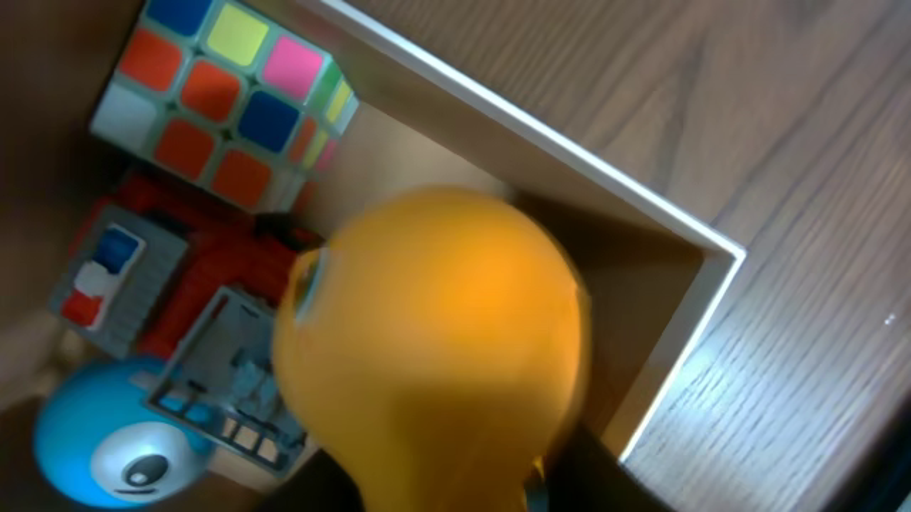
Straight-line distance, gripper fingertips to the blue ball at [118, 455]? Roughly 4.9 inches
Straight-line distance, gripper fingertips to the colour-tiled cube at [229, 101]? Roughly 4.5 inches
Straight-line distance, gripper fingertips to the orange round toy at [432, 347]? Roughly 1.3 inches
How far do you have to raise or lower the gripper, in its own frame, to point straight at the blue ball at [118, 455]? 2.0 inches down
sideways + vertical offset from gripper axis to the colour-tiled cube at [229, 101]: 2.7 inches left / 2.1 inches up
